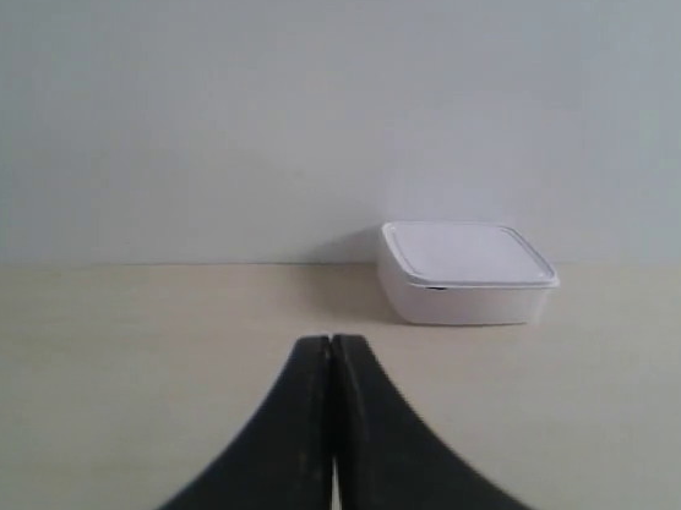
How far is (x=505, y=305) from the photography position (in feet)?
2.168

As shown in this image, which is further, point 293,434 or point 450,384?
point 450,384

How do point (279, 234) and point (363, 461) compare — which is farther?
point (279, 234)

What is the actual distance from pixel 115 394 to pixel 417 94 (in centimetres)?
41.6

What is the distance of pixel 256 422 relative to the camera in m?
0.085

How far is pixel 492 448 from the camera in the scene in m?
0.529

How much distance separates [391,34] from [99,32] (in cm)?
27.7

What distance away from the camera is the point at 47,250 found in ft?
2.167

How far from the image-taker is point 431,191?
714mm

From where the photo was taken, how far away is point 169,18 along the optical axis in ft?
1.789

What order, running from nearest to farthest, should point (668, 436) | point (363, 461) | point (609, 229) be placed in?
point (363, 461) < point (668, 436) < point (609, 229)

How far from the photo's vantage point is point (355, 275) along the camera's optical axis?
0.732 meters

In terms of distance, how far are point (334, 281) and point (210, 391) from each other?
0.224 m

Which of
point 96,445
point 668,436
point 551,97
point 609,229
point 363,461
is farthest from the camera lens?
point 609,229

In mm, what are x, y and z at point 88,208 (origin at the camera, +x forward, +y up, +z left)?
(642, 50, 271)

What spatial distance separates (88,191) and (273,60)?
0.240 m

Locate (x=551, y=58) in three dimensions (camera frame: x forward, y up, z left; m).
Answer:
(0.641, 0.210, -0.225)

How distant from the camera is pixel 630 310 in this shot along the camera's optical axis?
74.1 centimetres

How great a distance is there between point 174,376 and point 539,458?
325mm

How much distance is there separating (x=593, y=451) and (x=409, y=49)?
411mm

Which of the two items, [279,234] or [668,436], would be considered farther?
[279,234]

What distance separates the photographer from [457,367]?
613 millimetres

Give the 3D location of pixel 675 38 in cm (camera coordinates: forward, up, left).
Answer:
(65.4, 23.4, -36.1)
